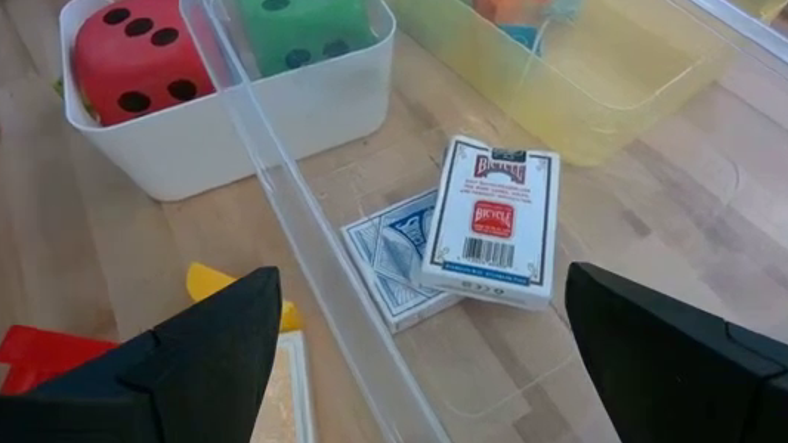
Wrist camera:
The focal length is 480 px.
Considering the green die seen at (308,27) and the yellow block seen at (206,281), the object closer to the gripper's fingertips is the yellow block.
Since the green die seen at (308,27) won't move, the red die seen at (141,73) must go to the right in the image to meet it.
Considering only the image's vertical axis, the way the yellow block seen at (206,281) lies from the red die seen at (141,73) is down.
